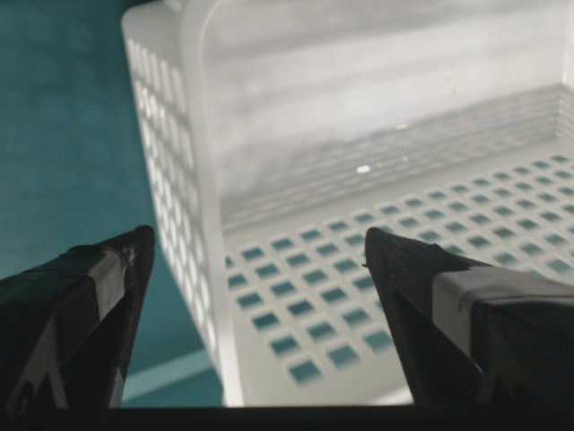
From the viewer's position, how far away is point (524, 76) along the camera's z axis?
315 millimetres

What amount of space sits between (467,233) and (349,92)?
85 mm

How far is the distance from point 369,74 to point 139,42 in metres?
0.12

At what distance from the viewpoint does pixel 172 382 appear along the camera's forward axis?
285mm

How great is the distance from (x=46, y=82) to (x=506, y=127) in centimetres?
24.2

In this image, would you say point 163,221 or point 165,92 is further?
point 163,221

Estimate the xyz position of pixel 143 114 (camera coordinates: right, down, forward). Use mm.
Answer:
(-49, -36, 212)

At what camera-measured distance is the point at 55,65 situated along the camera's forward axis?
0.21 m

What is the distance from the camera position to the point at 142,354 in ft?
0.89

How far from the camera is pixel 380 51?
267 millimetres

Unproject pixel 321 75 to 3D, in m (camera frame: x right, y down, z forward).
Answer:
(0.020, -0.061, 0.258)

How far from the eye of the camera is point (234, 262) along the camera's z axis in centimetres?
24.8

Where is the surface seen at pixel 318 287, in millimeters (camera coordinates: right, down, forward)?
(17, 31, 231)

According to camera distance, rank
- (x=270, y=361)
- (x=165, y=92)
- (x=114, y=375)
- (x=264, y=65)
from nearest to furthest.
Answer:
(x=114, y=375)
(x=165, y=92)
(x=270, y=361)
(x=264, y=65)

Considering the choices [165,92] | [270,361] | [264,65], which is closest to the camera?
[165,92]

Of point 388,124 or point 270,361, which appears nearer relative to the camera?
point 270,361

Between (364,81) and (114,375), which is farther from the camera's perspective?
(364,81)

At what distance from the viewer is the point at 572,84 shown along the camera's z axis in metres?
0.33

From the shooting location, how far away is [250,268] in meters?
0.25

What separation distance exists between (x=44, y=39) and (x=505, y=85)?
23.4 cm

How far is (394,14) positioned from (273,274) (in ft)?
0.43

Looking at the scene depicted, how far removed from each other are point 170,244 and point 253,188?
0.187 ft

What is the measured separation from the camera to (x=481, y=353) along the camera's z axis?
0.314 ft
